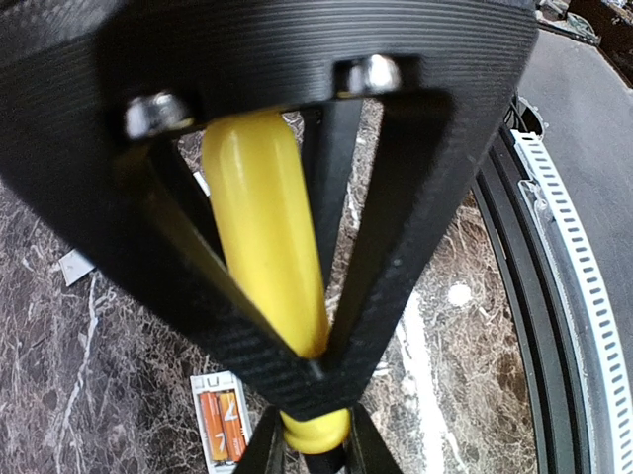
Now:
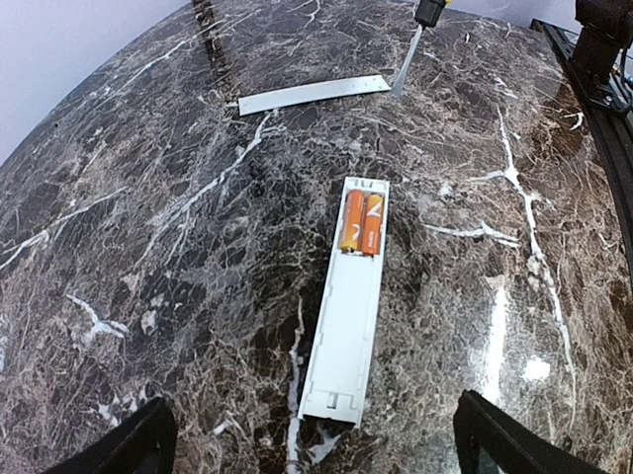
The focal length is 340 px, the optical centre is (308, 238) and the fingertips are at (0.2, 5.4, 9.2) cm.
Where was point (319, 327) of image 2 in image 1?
out of view
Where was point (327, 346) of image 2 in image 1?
out of view
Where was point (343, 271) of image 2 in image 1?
out of view
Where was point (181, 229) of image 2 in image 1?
[74, 448]
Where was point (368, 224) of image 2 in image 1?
[229, 430]
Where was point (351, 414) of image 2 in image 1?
out of view
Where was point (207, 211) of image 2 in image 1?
[85, 424]
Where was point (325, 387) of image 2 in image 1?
out of view
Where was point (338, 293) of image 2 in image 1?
out of view
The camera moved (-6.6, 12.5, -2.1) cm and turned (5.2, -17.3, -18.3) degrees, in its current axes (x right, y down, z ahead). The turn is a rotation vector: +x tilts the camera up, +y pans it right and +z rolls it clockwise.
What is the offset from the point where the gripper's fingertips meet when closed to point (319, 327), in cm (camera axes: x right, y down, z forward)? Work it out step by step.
In image 1: out of view, so can't triangulate
Estimated depth ≈ 16.6 cm
Right of the camera ≈ 0.6 cm
Down from the camera ≈ 4.5 cm
Offset = (right, down, depth) − fingertips = (0.6, 4.5, 16.6) − (0.2, 5.4, 9.2) = (0.4, -0.9, 7.4) cm
Between the fingers? no
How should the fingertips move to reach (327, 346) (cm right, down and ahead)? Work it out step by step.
In image 1: out of view, so can't triangulate
Estimated depth ≈ 15.9 cm
Right of the camera = (x − centre x) × depth / focal length = (327 − 308) × 15.9 / 340 = 0.9 cm
Down from the camera = (y − centre y) × depth / focal length = (346 − 238) × 15.9 / 340 = 5.1 cm
Offset = (right, down, depth) − fingertips = (0.9, 5.1, 15.9) − (0.2, 5.4, 9.2) = (0.7, -0.3, 6.7) cm
Between the fingers? no
